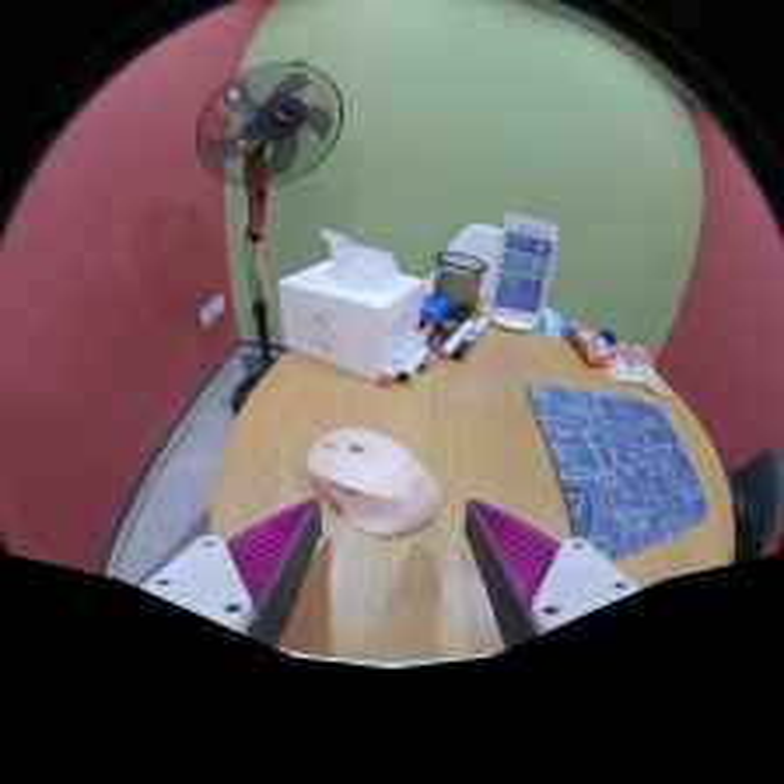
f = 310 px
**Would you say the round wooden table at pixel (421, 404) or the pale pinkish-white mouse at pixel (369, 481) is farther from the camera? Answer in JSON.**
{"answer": "round wooden table"}

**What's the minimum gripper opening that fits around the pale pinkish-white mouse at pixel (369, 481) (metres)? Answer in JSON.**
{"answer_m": 0.067}

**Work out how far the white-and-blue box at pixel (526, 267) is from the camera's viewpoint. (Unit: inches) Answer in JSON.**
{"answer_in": 17.5}

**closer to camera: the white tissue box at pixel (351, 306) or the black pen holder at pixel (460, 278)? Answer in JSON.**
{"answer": "white tissue box"}

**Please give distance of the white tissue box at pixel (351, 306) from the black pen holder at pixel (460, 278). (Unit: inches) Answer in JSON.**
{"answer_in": 8.8}

